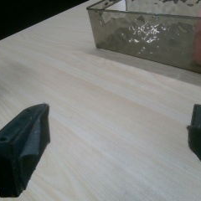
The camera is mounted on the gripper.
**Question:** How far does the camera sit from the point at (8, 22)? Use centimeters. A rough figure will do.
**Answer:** 93 cm

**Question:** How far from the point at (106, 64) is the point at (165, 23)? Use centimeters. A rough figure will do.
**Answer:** 12 cm

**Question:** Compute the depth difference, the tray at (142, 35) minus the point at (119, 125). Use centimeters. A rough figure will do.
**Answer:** 6 cm

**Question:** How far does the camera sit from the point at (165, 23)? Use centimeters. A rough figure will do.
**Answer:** 24 cm

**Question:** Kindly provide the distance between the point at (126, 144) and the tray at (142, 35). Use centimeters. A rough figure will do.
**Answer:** 17 cm

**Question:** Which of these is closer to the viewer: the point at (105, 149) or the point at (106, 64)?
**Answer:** The point at (105, 149)

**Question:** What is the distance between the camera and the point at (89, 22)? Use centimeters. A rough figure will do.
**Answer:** 49 cm

